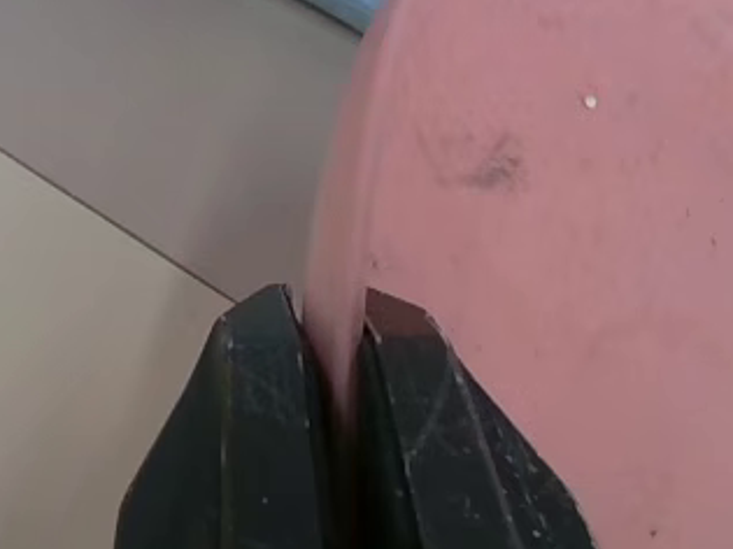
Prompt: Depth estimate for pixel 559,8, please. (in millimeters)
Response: 150 mm

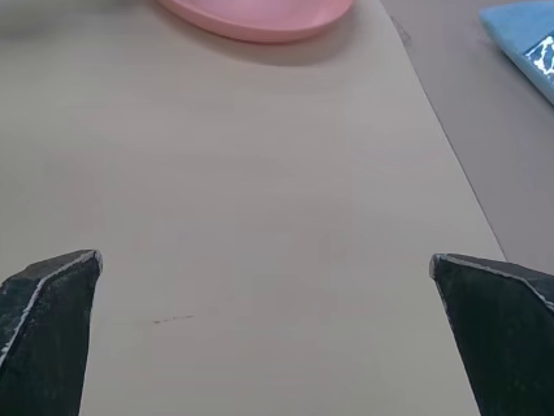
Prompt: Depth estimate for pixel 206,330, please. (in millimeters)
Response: 260 mm

